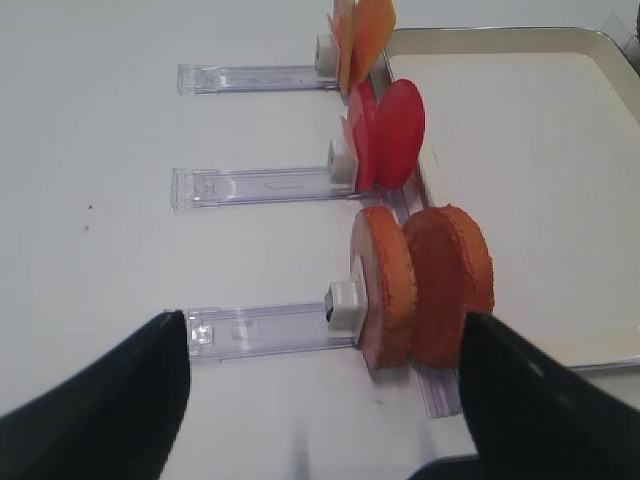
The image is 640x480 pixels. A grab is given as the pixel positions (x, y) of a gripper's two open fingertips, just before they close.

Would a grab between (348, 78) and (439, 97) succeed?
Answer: No

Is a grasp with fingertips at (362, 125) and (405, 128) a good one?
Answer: No

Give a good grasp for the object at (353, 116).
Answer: [[337, 121], [435, 139]]

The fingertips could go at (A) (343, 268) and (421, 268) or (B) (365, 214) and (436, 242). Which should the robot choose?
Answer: A

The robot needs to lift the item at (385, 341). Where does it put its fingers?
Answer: [[333, 280], [436, 286]]

